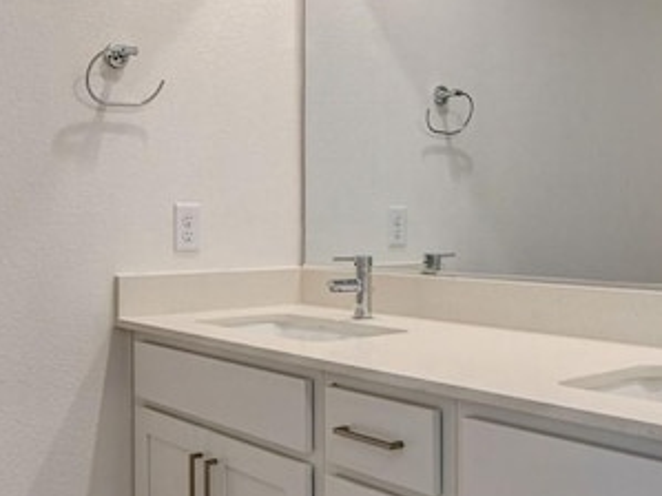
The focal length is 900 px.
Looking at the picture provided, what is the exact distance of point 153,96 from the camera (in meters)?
1.98

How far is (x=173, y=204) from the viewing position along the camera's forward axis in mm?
2031

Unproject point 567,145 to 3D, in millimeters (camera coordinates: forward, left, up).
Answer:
(1807, -468, 205)

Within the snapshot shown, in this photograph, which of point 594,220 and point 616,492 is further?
point 594,220

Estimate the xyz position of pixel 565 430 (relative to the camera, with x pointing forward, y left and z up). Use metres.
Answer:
(1.12, -0.28, -0.22)

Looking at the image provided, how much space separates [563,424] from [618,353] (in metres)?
0.49

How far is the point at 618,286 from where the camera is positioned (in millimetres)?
1698

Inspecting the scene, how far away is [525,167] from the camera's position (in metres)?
1.90

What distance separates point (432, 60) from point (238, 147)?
499mm

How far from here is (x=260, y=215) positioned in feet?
7.19

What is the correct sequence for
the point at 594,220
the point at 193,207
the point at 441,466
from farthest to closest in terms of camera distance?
the point at 193,207
the point at 594,220
the point at 441,466

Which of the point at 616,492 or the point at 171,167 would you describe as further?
the point at 171,167

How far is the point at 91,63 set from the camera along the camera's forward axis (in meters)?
1.89

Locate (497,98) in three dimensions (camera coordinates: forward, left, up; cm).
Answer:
(195, -36, 32)

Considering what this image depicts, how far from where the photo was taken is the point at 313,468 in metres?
1.49

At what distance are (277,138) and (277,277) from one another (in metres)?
0.35

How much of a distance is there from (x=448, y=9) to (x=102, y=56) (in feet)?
2.56

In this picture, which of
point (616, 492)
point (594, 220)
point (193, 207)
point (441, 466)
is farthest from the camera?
point (193, 207)

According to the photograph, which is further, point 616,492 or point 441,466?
point 441,466

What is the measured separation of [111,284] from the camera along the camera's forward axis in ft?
6.39

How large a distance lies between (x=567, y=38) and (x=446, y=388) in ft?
2.89

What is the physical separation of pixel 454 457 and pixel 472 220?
2.76 ft

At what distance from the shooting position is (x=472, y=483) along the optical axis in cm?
122
